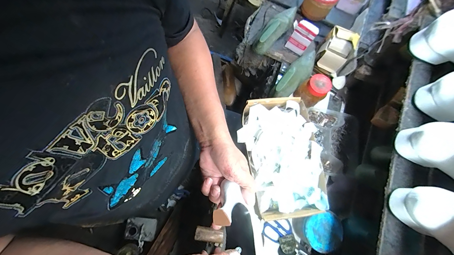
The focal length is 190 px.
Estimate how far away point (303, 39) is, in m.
0.701
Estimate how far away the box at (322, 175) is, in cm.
54.0
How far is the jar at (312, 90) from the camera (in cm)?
64.4
